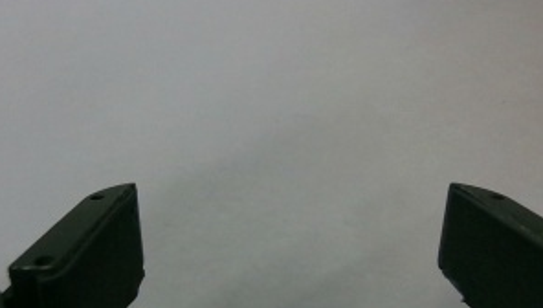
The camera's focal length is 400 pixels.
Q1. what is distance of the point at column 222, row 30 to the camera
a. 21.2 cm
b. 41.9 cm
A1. a. 21.2 cm

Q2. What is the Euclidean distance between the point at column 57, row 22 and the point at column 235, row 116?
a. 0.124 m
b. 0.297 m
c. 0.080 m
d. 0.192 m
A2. a. 0.124 m

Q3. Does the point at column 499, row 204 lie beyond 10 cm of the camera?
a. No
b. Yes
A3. a. No

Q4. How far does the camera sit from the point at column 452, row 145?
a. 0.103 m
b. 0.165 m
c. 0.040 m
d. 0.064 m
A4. b. 0.165 m

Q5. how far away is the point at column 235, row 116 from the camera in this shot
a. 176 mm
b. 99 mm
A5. a. 176 mm

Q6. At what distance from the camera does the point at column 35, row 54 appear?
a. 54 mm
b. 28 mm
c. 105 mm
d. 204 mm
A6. d. 204 mm

